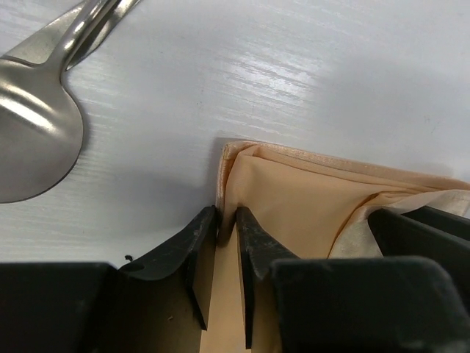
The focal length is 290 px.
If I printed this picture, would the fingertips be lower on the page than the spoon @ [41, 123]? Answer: yes
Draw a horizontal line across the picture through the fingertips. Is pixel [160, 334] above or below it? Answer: below
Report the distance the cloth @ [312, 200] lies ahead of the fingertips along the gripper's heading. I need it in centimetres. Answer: approximately 0.9 cm
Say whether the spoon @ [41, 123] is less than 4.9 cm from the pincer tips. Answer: no
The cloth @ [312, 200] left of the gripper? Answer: no
